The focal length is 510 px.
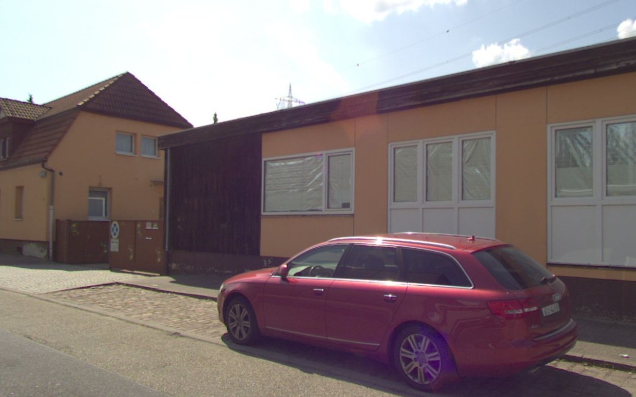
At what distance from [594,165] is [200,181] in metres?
9.97

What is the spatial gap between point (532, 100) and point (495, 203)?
1740 mm

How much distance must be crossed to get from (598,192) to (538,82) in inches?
76.8

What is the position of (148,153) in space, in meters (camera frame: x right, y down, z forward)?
(-7.93, -2.05, 24.31)

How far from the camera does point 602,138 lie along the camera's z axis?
7.55 metres

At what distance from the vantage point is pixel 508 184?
845 centimetres

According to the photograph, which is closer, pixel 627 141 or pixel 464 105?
pixel 627 141

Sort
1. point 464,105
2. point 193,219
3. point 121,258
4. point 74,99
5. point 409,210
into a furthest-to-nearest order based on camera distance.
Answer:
point 74,99
point 121,258
point 193,219
point 409,210
point 464,105

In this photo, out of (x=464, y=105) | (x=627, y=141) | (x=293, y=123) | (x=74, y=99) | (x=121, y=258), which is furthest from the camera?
(x=74, y=99)

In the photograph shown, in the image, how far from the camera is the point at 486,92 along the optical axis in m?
8.78

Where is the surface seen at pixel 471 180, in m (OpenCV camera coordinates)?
(2.73, -0.30, 8.98)

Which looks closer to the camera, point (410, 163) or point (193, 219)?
point (410, 163)

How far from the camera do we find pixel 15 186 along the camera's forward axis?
77.3 feet

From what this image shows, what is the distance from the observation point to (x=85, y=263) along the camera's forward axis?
1779cm

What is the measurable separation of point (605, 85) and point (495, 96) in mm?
1694

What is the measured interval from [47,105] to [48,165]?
7283 mm

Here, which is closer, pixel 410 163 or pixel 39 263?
pixel 410 163

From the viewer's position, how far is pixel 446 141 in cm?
932

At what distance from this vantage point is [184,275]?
12927mm

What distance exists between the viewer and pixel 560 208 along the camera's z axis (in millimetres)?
7918

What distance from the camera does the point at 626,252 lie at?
7.26 metres

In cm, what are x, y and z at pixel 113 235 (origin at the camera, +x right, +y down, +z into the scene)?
(-711, 127, 1807)

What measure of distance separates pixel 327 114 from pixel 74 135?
1500 cm
